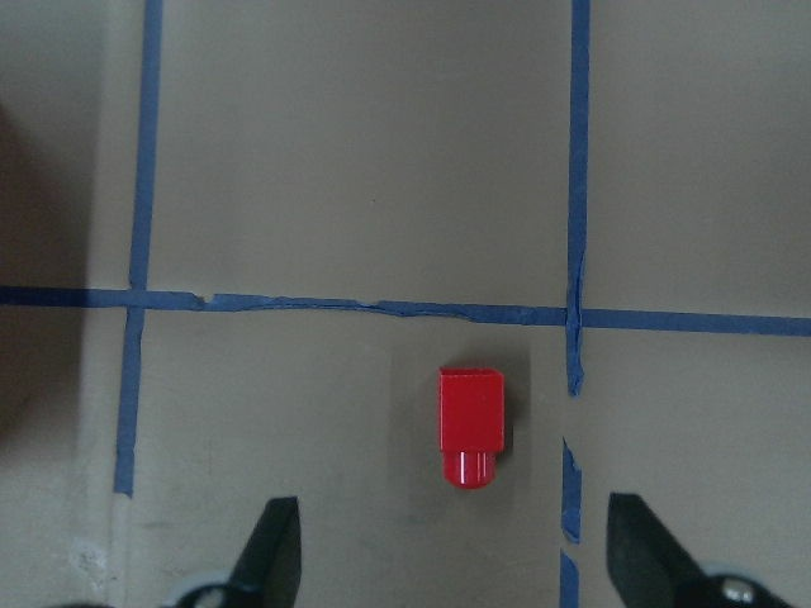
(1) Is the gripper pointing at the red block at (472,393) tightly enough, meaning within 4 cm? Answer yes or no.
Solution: yes
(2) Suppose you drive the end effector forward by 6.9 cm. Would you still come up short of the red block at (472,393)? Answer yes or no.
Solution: yes
